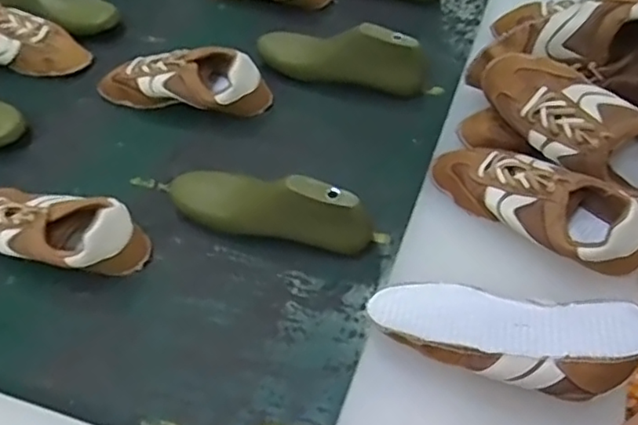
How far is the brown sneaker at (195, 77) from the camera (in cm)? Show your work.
Edge pixels: (98, 83), (273, 95)
Actual size across the line of sight ≈ 24.0 cm
Size in the image = sqrt((273 - 98)^2 + (95 - 83)^2) = 175 px
Focal length ≈ 610 px
Distance from the camera = focal length * actual size / size in the image = 610 * 24.0 / 175 = 83.7 cm
